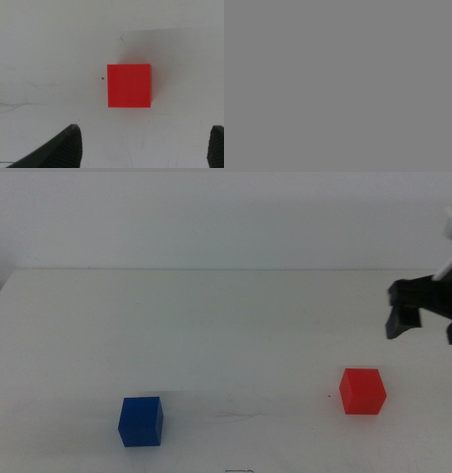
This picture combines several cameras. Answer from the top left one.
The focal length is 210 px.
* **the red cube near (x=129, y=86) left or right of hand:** Left.
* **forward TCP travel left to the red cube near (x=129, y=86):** 13 cm.
